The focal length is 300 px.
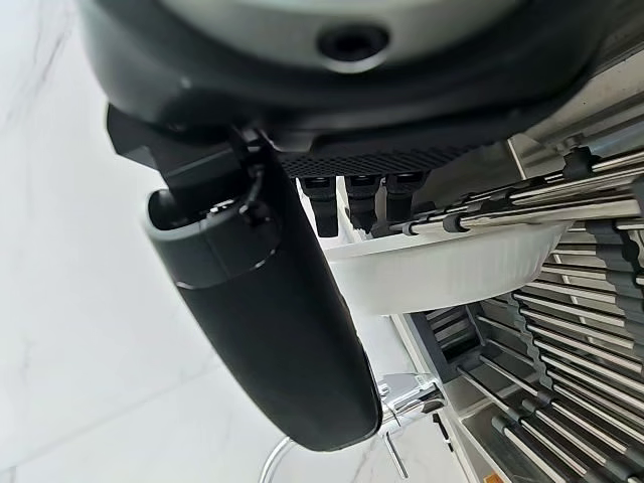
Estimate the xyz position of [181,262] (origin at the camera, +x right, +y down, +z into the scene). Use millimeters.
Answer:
(-28, 2, 61)

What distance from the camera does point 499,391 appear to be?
1.095ft

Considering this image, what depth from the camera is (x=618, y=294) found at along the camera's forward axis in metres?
0.168

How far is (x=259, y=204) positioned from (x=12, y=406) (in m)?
0.717

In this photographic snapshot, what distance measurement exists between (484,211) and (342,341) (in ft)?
0.319

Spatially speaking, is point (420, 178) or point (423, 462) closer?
point (420, 178)

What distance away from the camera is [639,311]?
0.158m

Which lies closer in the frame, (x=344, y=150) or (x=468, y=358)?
(x=344, y=150)

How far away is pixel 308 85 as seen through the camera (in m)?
0.046

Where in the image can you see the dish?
(444, 268)

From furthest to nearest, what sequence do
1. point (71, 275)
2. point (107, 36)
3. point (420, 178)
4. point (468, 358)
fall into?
point (71, 275), point (468, 358), point (420, 178), point (107, 36)

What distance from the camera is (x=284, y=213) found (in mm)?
65

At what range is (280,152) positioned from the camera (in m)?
0.065

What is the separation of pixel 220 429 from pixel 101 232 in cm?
38.8

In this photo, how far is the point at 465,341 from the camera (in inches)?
14.43

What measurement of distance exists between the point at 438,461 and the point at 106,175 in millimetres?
764

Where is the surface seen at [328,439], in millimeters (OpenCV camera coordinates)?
(2, 55, 90)

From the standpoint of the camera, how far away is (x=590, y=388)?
0.218 m
